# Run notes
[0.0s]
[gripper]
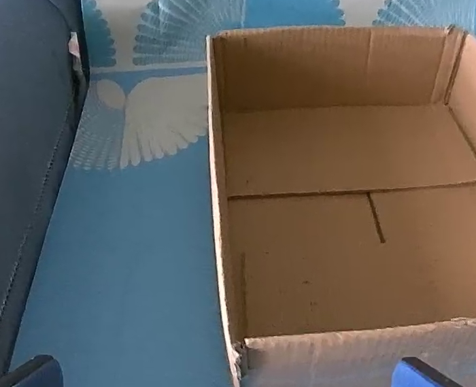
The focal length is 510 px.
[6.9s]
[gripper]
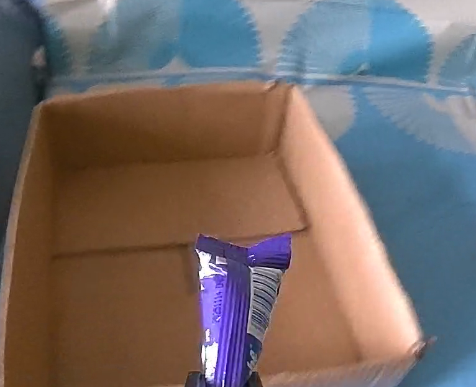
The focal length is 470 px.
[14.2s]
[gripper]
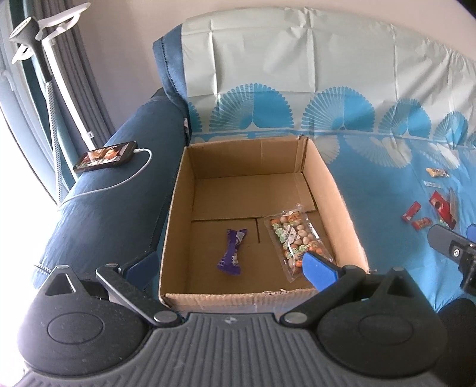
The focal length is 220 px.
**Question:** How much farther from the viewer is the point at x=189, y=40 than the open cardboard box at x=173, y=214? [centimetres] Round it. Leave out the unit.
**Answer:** 20

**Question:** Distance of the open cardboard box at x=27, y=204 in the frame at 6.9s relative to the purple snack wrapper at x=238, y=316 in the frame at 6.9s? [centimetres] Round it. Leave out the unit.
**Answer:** 30

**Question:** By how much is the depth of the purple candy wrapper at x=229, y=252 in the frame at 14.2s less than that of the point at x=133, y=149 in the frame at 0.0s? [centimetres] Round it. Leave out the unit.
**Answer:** 21

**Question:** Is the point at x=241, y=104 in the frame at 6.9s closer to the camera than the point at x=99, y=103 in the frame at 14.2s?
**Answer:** Yes.

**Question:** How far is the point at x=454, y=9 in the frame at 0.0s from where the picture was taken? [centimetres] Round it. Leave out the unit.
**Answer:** 59

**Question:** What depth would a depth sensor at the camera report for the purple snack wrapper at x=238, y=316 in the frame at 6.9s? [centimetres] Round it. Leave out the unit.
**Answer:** 14

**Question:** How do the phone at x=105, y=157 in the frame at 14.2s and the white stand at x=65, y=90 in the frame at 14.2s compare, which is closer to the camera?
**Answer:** phone

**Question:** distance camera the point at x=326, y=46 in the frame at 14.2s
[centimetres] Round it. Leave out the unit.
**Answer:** 53

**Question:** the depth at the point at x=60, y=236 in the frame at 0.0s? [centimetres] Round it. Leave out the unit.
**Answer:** 50

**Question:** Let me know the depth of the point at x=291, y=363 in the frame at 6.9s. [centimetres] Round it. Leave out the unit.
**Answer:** 37

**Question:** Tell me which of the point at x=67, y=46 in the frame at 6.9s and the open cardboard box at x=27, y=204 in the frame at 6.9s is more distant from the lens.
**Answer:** point at x=67, y=46 in the frame at 6.9s

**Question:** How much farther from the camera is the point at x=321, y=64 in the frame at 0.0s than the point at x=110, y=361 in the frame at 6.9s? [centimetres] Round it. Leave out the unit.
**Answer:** 17

